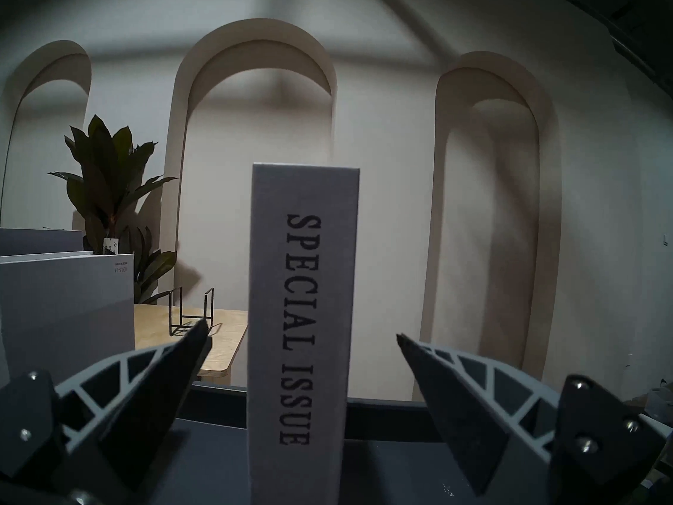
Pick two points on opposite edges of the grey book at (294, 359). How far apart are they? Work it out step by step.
Actual size ≈ 3.8 cm
Endpoints: (248, 358), (348, 362)
Apparent size = sqrt((348 - 248)^2 + (362 - 358)^2) = 100 px
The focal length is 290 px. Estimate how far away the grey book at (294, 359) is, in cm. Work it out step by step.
Distance = focal length * actual size / apparent size = 290 * 3.8 / 100 = 11.0 cm
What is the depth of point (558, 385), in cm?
141.1
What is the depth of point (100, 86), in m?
1.280
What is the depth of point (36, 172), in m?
1.464
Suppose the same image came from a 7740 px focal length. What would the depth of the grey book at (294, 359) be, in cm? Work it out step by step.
Distance = focal length * actual size / apparent size = 7740 * 3.8 / 100 = 294.1 cm
